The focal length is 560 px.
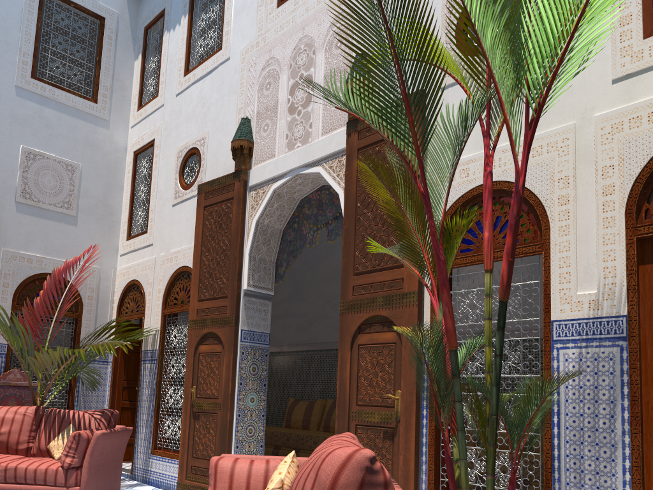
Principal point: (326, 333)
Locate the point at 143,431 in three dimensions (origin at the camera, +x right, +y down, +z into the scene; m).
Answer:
(-1.66, 0.89, 5.07)

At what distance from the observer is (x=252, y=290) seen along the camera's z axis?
4.21 meters

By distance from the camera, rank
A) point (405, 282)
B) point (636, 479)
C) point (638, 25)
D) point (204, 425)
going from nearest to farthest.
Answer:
point (636, 479)
point (638, 25)
point (405, 282)
point (204, 425)

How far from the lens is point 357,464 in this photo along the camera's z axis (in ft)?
4.30

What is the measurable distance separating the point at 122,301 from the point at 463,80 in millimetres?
4508

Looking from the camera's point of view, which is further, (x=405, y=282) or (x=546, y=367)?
(x=405, y=282)

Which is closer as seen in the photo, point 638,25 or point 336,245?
point 638,25

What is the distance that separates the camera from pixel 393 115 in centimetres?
187

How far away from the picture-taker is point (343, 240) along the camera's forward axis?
11.1ft

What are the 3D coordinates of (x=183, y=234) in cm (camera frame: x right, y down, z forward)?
(-127, -88, 495)

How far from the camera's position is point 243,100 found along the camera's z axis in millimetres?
4473

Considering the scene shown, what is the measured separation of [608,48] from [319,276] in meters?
4.82

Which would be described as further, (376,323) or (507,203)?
(376,323)

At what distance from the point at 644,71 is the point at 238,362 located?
9.74 ft

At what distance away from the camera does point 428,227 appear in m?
2.20

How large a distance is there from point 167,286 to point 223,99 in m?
1.69

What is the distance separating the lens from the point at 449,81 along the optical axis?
303 centimetres

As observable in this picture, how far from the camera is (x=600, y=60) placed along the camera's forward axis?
96.7 inches

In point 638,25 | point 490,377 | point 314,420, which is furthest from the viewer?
point 314,420

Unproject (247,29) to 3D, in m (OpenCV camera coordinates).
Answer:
(-0.65, -2.48, 4.57)

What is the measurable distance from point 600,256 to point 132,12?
598cm

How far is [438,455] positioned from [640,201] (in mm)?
1481

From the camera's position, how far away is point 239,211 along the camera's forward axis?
4.23m
